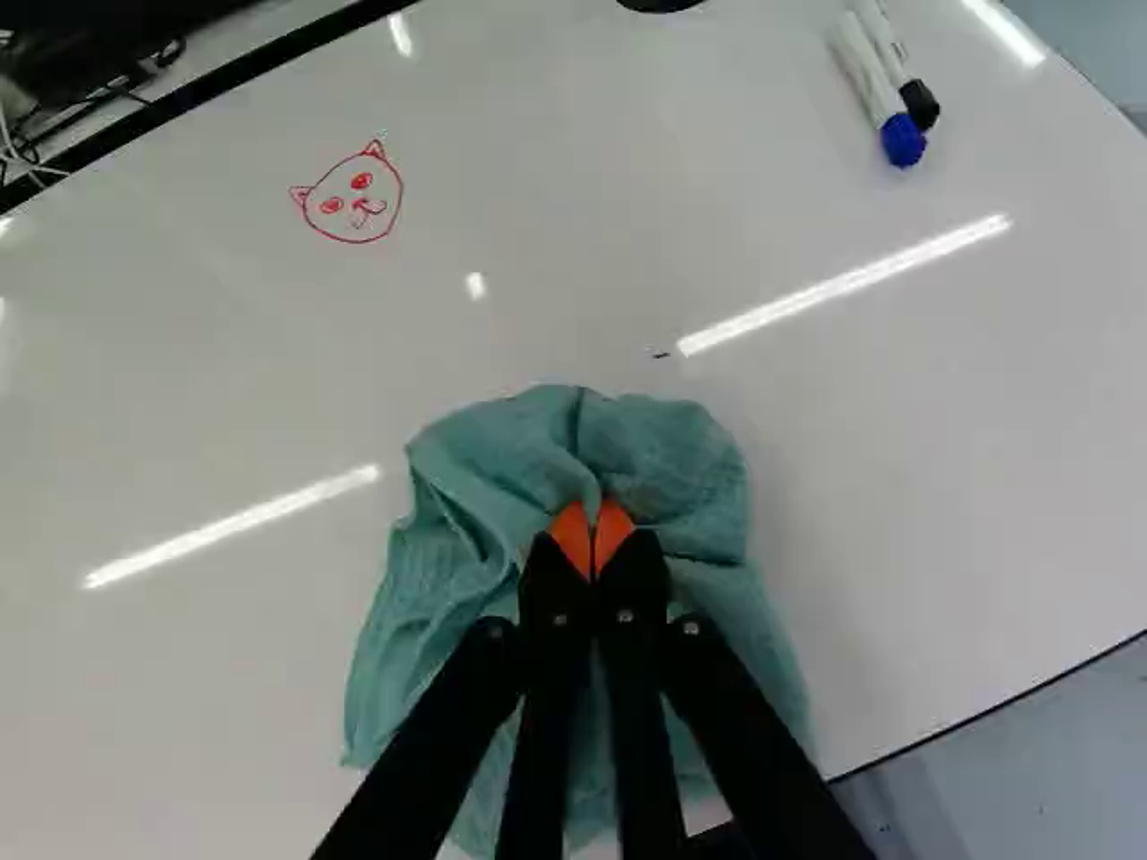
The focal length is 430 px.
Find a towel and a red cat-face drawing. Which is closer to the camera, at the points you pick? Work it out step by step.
Towel: at (499, 464), depth ≈ 19.4 cm
Red cat-face drawing: at (352, 205), depth ≈ 30.0 cm
Depths: 19.4 < 30.0
Closer to the camera: towel
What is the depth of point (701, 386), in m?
0.232
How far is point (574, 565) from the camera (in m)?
0.144
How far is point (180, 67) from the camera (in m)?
0.364
